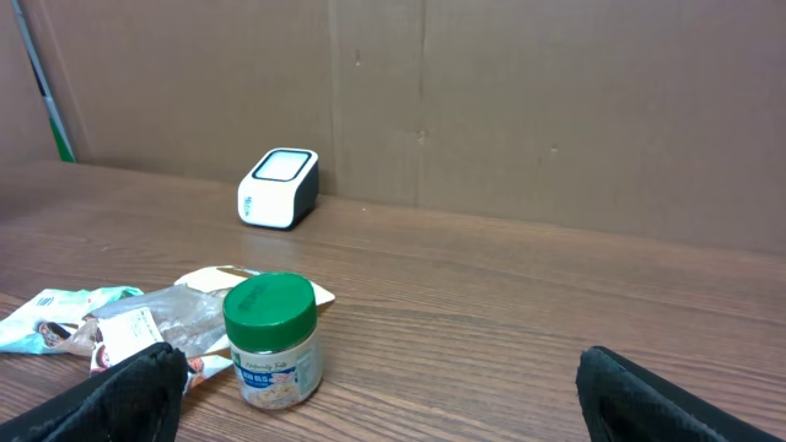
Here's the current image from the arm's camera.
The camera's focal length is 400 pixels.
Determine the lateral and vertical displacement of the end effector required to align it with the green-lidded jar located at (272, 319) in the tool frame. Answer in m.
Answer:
It's 0.08 meters left and 0.10 meters down in the gripper's frame.
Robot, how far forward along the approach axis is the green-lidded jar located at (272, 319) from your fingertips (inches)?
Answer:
Still 6 inches.
